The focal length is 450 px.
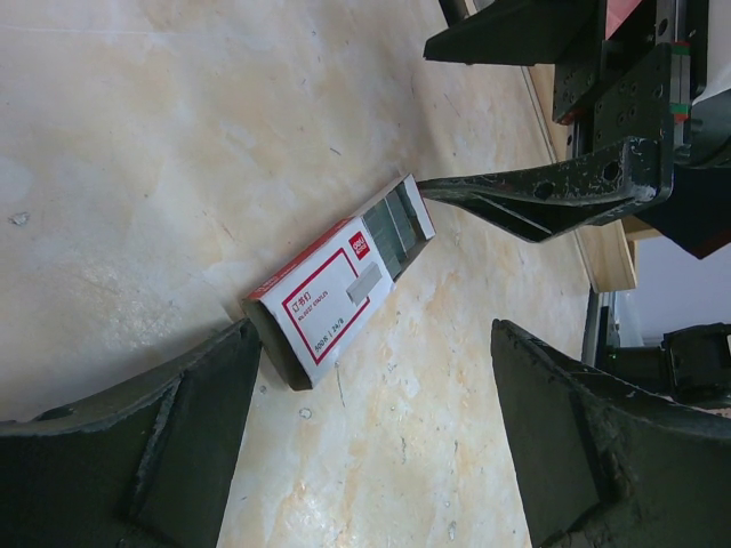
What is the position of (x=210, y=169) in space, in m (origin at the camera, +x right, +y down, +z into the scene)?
(-0.054, -0.036, 0.151)

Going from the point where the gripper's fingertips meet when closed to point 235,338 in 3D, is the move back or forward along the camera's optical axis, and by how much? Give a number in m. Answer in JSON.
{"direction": "back", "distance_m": 0.022}

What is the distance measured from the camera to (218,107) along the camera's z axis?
0.157 metres

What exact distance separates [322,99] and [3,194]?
0.438ft

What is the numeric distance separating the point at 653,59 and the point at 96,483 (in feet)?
0.700

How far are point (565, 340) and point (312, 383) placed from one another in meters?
0.386

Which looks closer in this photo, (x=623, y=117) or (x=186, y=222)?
(x=186, y=222)

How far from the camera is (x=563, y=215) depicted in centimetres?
21.9

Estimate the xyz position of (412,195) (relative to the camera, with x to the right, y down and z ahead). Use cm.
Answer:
(2.2, -4.2, 23.7)

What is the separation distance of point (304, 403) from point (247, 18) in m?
0.151

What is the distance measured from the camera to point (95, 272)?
0.386 feet

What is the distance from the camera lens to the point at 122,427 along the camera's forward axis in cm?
7.1

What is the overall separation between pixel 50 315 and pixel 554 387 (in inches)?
4.69

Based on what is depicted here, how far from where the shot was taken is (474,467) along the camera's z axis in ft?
0.881

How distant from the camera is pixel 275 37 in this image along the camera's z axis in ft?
0.608

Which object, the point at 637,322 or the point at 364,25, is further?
the point at 637,322

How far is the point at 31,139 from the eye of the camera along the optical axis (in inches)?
4.34

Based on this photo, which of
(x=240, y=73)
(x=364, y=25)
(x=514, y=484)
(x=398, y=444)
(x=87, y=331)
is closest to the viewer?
(x=87, y=331)

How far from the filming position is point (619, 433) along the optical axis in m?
0.069

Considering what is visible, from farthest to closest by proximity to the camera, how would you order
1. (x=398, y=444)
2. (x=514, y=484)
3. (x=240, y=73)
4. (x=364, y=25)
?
(x=514, y=484) > (x=364, y=25) > (x=398, y=444) > (x=240, y=73)

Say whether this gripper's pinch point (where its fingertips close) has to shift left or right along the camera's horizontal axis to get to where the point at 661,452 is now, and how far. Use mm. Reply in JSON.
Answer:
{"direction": "right", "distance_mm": 38}

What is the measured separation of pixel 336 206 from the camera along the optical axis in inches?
7.92

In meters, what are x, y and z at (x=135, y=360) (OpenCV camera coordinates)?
(-0.065, 0.024, 0.122)

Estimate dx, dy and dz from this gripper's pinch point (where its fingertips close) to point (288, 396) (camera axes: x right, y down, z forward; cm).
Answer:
(-3.1, 2.6, 1.4)

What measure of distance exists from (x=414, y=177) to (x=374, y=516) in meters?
0.167

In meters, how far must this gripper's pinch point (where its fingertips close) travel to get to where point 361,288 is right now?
0.039
